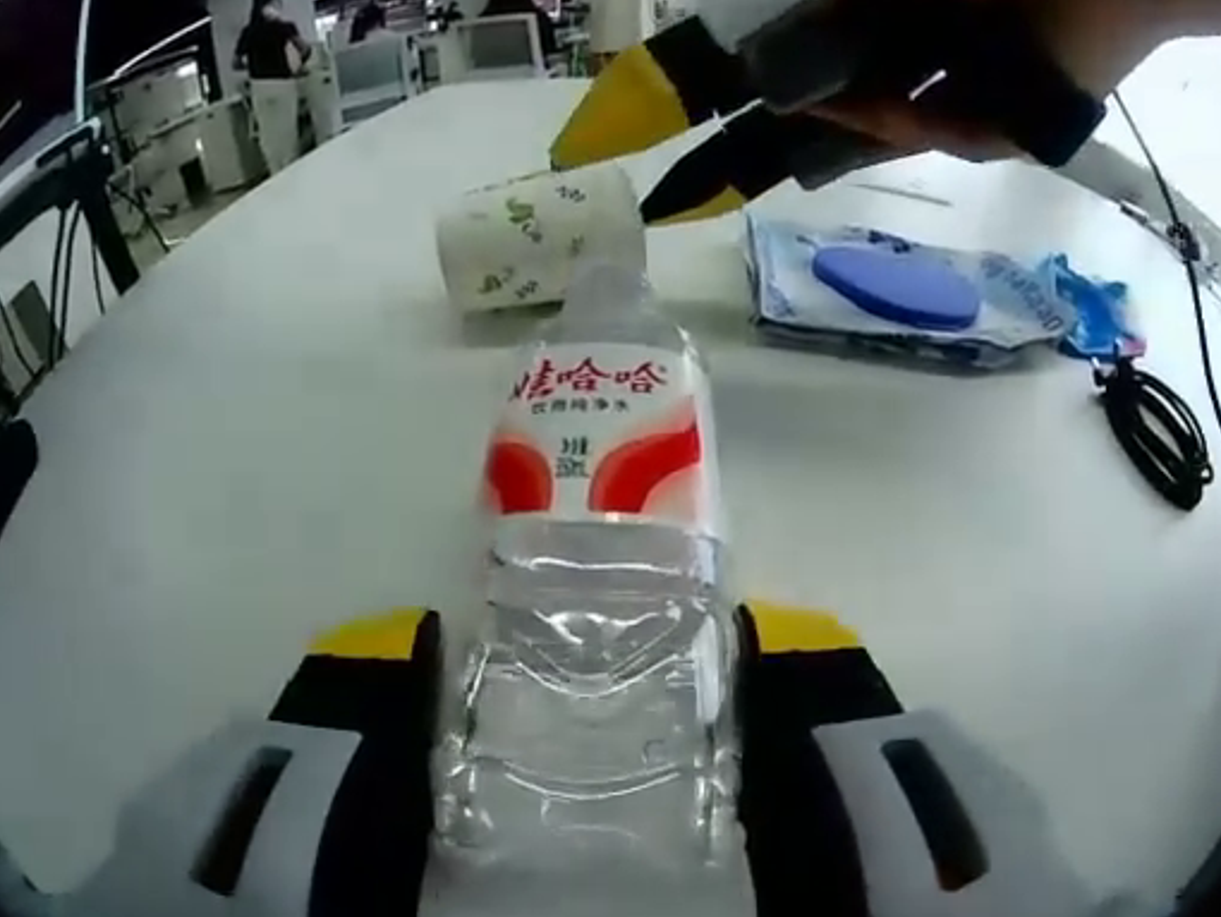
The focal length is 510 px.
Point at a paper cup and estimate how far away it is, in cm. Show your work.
Pixel: (535, 240)
Edge pixels: (442, 264), (640, 217)
Size in the image = √((640 − 442)² + (264 − 217)²) = 204 px
Real size ≈ 8.1 cm
Depth = focal length × real size / size in the image = 510 × 8.1 / 204 = 20.2 cm
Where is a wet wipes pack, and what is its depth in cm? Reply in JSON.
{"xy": [908, 288], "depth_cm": 22.7}
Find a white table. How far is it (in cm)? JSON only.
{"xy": [235, 422], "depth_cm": 18.0}
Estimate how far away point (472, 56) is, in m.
2.154
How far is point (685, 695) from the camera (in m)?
0.072
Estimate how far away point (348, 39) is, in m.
2.103
